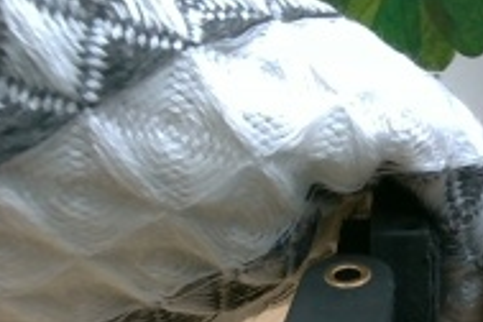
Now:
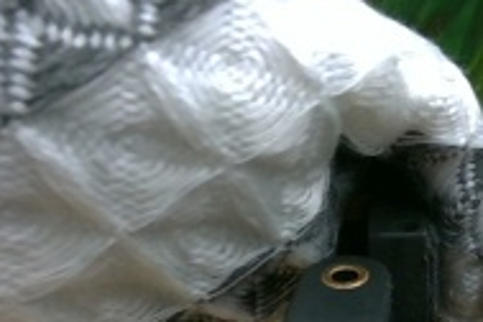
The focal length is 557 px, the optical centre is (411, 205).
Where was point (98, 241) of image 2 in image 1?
moved
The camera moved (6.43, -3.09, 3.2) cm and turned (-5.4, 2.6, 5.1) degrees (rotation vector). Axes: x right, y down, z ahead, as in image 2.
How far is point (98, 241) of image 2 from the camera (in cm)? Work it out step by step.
Same point in image 1: it moved, so can't triangulate
Depth ≈ 7.6 cm
